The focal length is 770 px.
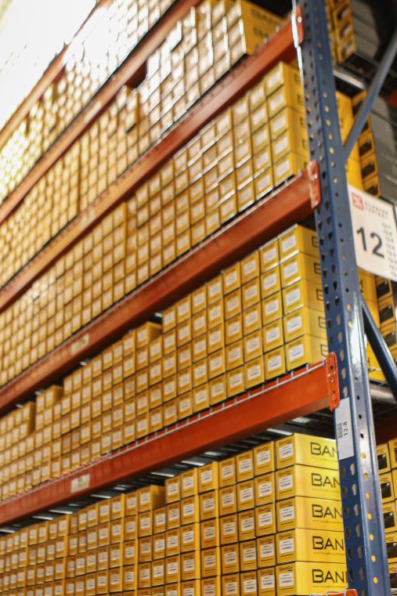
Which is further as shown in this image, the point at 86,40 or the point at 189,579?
the point at 86,40

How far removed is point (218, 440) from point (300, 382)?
514 millimetres

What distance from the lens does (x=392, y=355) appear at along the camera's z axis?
2.78 meters

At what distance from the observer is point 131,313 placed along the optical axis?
377cm

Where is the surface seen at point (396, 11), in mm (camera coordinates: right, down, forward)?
(870, -1250, 3463)

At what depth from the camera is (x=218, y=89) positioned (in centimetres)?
354

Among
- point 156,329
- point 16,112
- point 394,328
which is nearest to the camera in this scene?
point 394,328

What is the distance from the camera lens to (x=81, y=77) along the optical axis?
504cm

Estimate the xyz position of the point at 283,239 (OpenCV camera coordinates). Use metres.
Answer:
(0.31, -0.21, 2.86)

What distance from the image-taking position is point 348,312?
2.37 meters

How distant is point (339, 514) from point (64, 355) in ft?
7.15

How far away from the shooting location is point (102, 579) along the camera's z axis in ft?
11.2

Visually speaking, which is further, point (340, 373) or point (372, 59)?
point (372, 59)

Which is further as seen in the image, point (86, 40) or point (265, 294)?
point (86, 40)

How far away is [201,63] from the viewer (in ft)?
12.2

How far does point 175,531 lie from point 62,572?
3.48 ft

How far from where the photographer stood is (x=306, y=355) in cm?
261

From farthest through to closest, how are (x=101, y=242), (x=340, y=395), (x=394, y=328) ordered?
(x=101, y=242) → (x=394, y=328) → (x=340, y=395)

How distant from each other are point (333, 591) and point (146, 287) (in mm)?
1760

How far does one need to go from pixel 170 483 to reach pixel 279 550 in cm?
76

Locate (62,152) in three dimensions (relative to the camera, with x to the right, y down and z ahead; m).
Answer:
(-0.88, -0.93, 5.09)

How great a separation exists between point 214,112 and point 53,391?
1829 millimetres

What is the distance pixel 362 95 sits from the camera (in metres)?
3.24
